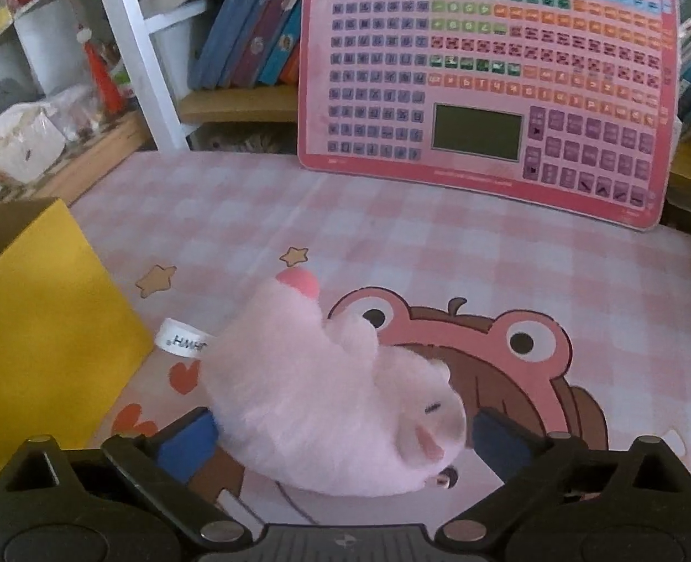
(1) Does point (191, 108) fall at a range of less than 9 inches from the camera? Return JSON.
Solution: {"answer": false}
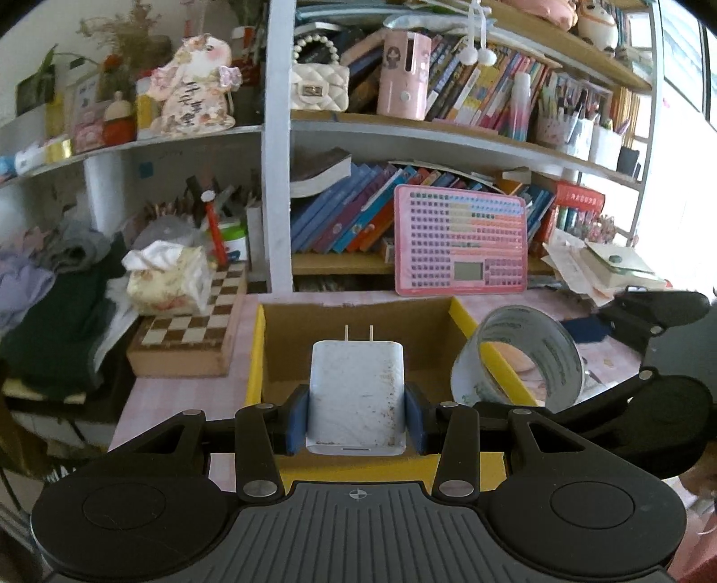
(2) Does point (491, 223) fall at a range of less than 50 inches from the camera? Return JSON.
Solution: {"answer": true}
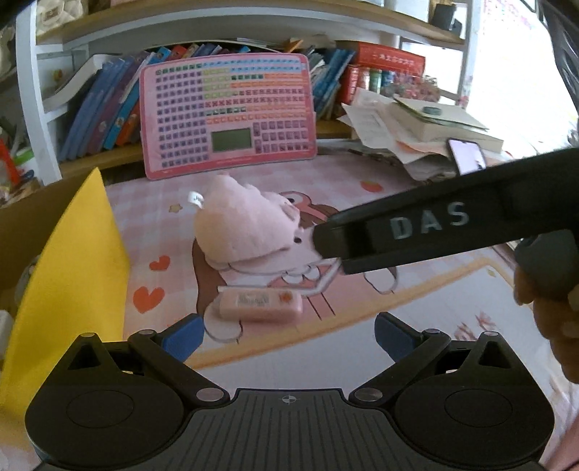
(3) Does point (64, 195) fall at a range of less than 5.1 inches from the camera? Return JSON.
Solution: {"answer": false}
